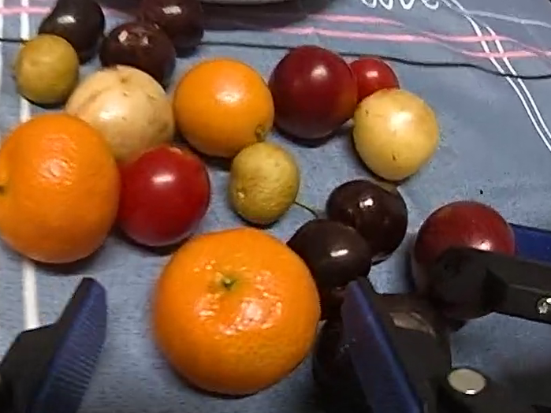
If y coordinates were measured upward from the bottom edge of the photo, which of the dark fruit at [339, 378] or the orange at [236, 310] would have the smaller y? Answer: the dark fruit
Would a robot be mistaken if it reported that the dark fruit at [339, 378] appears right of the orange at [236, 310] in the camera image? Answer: no
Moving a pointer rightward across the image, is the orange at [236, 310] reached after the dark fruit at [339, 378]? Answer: no
